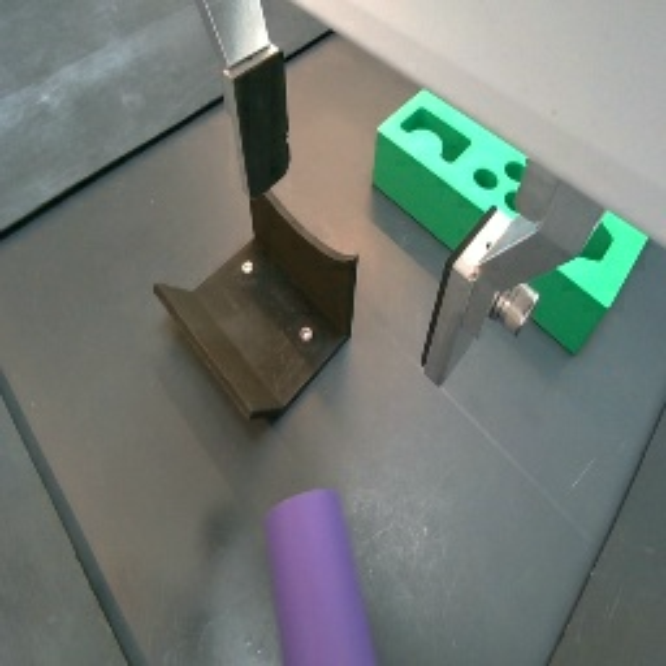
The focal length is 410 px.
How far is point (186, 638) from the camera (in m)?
0.245
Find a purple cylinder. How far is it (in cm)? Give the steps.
Location: (318, 578)
Opposite edges: (274, 587), (354, 576)
Size in the image = sqrt((354 - 274)^2 + (587 - 576)^2) = 81 px
True size ≈ 4.6 cm
Distance from the camera = focal length * true size / size in the image = 410 * 4.6 / 81 = 23.3 cm
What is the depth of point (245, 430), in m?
0.305
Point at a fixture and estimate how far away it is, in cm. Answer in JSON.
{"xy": [264, 318], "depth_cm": 34.1}
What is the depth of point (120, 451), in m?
0.296
